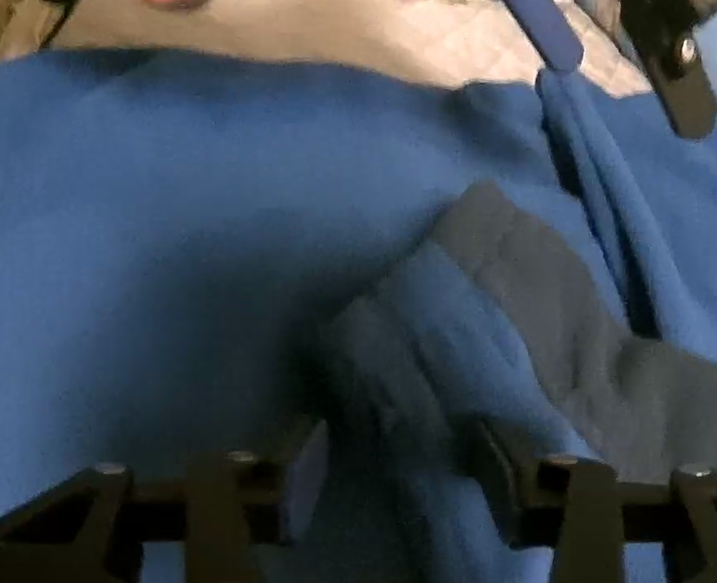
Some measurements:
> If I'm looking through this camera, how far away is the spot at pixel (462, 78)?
39.4 cm.
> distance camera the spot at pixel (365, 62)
36.3 cm.
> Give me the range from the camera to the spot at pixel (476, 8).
49.8 cm.
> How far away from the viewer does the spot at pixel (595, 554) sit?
6.3 cm.
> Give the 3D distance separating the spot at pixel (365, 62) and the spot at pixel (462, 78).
7.6 cm.
